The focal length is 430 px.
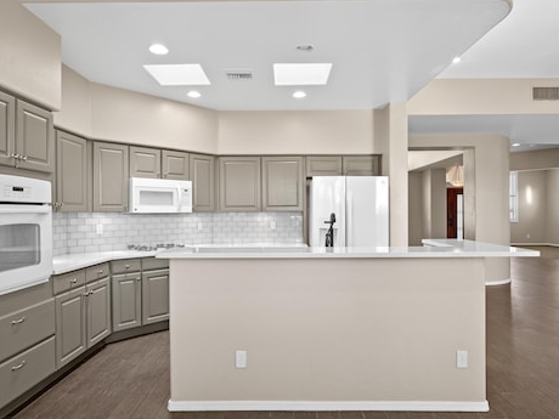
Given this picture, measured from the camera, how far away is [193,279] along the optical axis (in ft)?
9.65

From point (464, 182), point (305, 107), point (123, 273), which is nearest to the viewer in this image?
point (123, 273)

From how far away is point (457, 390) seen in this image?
114 inches

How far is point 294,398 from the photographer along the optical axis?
115 inches

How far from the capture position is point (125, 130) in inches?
189

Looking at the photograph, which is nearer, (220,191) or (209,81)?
(209,81)

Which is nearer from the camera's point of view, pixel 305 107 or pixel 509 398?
pixel 509 398

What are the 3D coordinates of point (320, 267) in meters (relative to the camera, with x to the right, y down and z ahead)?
(0.28, 0.41, 2.96)

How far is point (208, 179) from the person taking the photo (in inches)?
225

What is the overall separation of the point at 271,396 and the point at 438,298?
1333 mm

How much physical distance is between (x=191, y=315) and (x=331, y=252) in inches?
42.0

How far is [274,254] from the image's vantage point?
2924 mm

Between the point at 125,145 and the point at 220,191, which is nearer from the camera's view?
the point at 125,145

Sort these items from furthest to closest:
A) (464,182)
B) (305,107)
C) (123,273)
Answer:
(464,182) → (305,107) → (123,273)

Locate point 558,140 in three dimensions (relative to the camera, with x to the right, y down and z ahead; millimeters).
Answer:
(5256, -1305, 8071)

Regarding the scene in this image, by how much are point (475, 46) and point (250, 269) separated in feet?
11.9

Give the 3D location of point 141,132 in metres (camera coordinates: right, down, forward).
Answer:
(-1.61, -0.89, 4.96)

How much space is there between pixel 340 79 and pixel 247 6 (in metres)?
1.79

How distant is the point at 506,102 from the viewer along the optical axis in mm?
5888

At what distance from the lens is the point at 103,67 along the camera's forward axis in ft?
13.4

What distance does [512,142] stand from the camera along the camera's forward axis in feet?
27.3

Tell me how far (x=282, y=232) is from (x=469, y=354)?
345 centimetres

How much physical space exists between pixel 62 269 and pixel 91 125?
1.82 metres
